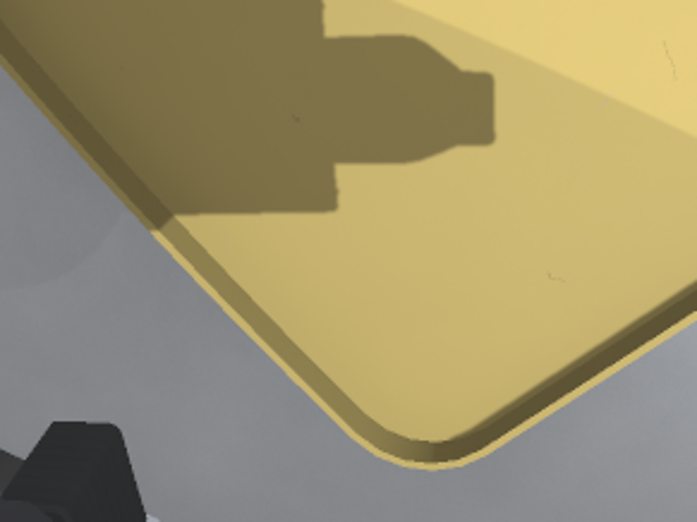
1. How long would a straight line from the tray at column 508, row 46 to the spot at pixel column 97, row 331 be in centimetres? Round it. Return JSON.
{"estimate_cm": 13}
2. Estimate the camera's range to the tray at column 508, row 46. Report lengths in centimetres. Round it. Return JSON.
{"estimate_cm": 20}
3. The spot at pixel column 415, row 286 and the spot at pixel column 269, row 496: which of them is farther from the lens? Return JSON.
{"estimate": "spot at pixel column 269, row 496"}
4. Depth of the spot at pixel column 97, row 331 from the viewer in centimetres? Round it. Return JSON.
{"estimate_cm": 26}
